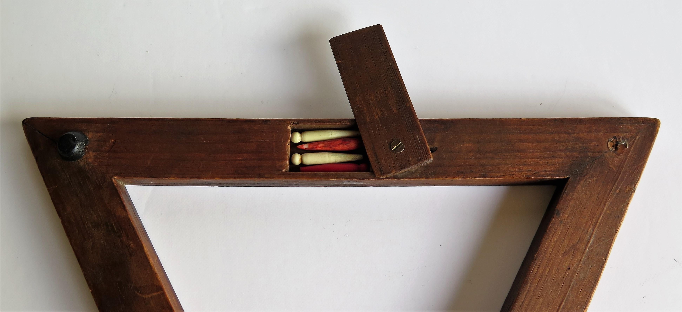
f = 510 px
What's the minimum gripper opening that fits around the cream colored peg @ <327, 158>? 0.2 in.
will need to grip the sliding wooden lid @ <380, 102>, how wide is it 1.2 in.
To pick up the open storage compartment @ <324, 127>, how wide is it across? 1.1 in.
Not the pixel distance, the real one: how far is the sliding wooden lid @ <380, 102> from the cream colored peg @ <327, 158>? 1.7 in.
